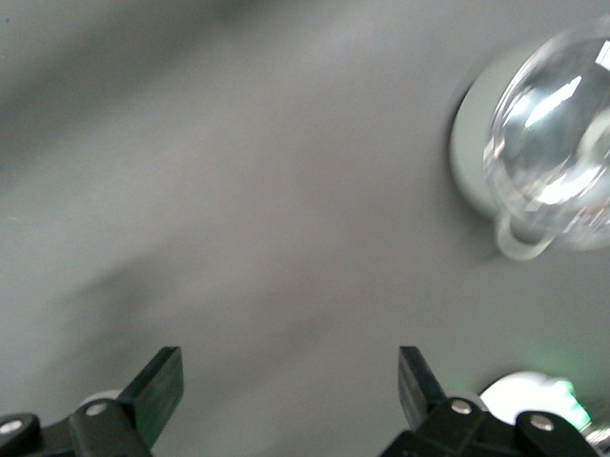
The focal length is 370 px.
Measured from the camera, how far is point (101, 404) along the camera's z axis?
0.114 metres

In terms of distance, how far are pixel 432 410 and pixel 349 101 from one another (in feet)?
1.607

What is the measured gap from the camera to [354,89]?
532 mm

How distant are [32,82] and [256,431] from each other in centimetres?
69.6

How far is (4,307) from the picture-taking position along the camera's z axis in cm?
62.9

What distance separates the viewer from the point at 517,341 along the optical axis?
645mm

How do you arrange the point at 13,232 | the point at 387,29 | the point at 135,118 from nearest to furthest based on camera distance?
1. the point at 387,29
2. the point at 135,118
3. the point at 13,232

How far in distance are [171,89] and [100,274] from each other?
1.076ft

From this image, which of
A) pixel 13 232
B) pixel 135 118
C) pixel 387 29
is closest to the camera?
pixel 387 29

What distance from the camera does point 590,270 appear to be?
60.7 centimetres

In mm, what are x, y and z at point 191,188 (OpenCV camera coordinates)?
(-181, -64, 574)

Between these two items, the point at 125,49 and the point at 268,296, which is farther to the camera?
the point at 268,296

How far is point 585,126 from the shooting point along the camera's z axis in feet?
1.614

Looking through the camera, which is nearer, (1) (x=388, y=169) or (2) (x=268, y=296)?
(1) (x=388, y=169)

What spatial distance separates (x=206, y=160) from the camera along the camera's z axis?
562mm

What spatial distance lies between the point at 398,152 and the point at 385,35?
6.45 inches

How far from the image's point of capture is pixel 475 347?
2.128ft

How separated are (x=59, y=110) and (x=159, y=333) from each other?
1.279ft

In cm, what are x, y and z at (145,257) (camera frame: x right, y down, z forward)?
(-26.8, 4.6, 60.7)

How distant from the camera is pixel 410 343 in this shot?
647 millimetres

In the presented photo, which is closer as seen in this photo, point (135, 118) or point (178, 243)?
point (135, 118)

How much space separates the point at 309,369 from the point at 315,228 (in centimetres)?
26.5

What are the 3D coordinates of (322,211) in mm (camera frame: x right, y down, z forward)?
(24, -29, 583)
